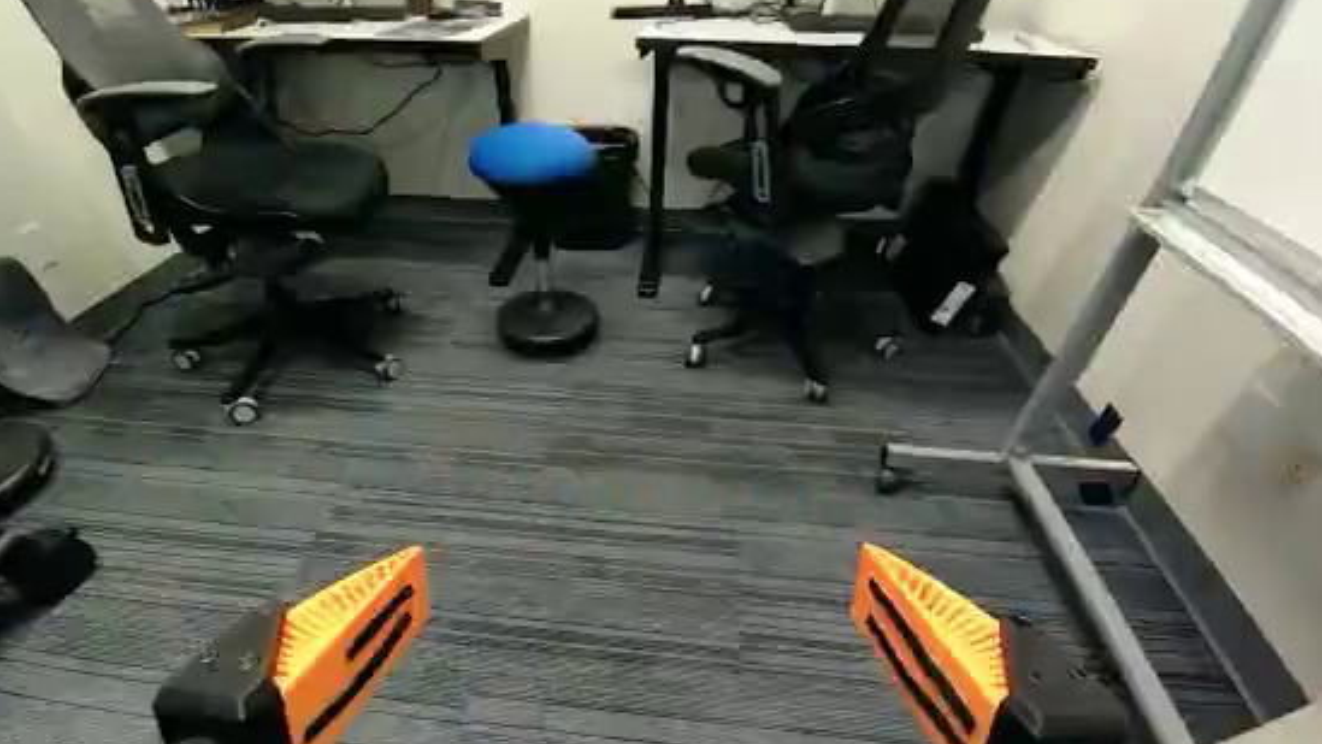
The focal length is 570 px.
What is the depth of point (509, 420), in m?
1.549
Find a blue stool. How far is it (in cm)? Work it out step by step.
Pixel: (538, 167)
Opposite edges: (531, 123), (537, 354)
Apparent size = sqrt((537 - 531)^2 + (354 - 123)^2) = 231 px
Real size ≈ 61.6 cm
Depth = focal length * real size / apparent size = 570 * 61.6 / 231 = 152.0 cm
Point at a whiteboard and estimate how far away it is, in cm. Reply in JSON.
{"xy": [1265, 155], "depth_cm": 74.6}
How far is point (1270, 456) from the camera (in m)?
0.985
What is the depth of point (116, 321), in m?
1.875
